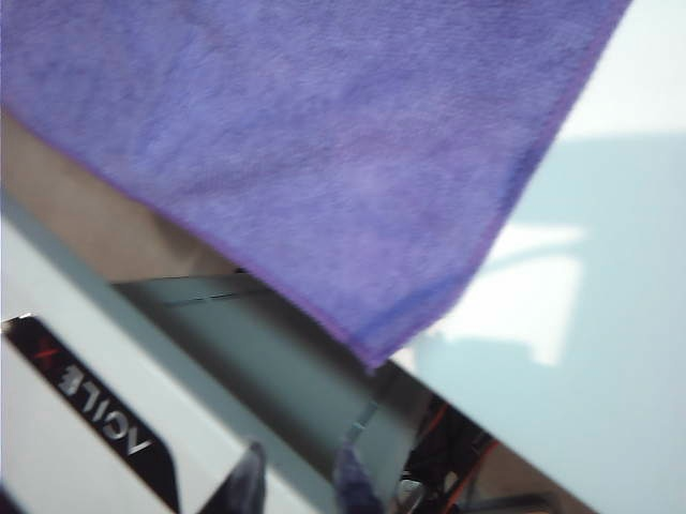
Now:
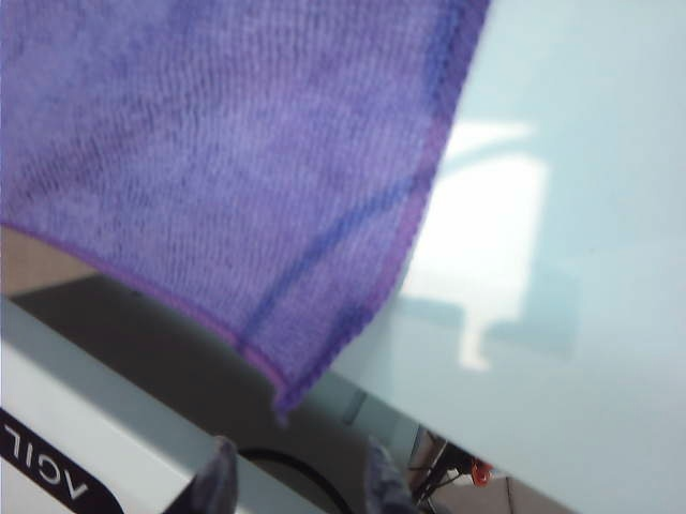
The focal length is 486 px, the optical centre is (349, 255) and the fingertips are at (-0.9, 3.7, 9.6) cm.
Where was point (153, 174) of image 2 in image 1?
[294, 194]
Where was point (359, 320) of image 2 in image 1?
[429, 319]
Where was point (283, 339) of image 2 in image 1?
[367, 325]
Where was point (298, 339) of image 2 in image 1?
[379, 326]
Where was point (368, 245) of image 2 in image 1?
[445, 267]
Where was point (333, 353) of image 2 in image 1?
[408, 336]
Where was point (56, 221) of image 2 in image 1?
[202, 214]
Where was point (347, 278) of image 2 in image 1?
[424, 289]
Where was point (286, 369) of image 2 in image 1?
[369, 344]
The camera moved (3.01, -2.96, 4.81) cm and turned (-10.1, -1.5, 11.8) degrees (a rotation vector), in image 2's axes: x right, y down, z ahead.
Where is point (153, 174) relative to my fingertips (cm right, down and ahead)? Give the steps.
Same point in image 1: (294, 194)
Lens distortion: small
Corrected for the turn = (294, 194) rotated by (10.1, 1.5, -11.8) degrees = (284, 117)
Shift in x = 284 - 153 = 131 px
Pixels from centre = 284 - 349 = -65 px
Depth = (focal length * move right - pixels from centre * move ahead) / shift = (486 * 3.01 - (-65) * 4.81) / 131 = (1462.86 - (-312.65)) / 131 = 1775.51 / 131 = 13.6 cm
Right of the camera = (x - centre x) * depth / focal length = (153 - 349) * 13.6 / 486 = -5.5 cm
Down from the camera = (y - centre y) * depth / focal length = (174 - 255) * 13.6 / 486 = -2.3 cm
From the fingertips = (right, down, depth) - fingertips = (-5.5, -2.3, 13.6) - (-0.9, 3.7, 9.6) = (-4.6, -6.0, 4.0) cm
If I closed now, would that point be between the fingertips? no
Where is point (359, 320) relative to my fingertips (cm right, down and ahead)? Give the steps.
Same point in image 1: (429, 319)
Lens distortion: small
Corrected for the turn = (429, 319) rotated by (10.1, 1.5, -11.8) degrees = (444, 215)
Shift in y = 215 - 320 = -105 px
Pixels from centre = 215 - 255 = -40 px
Depth = (focal length * move down - pixels from centre * move ahead) / shift = (486 * (-2.96) - (-40) * 4.81) / (-105) = (-1438.56 - (-192.4)) / (-105) = -1246.16 / (-105) = 11.9 cm
Right of the camera = (x - centre x) * depth / focal length = (359 - 349) * 11.9 / 486 = 0.2 cm
Down from the camera = (y - centre y) * depth / focal length = (320 - 255) * 11.9 / 486 = 1.6 cm
From the fingertips = (right, down, depth) - fingertips = (0.2, 1.6, 11.9) - (-0.9, 3.7, 9.6) = (1.1, -2.1, 2.3) cm
If I closed now, would that point be between the fingertips? no
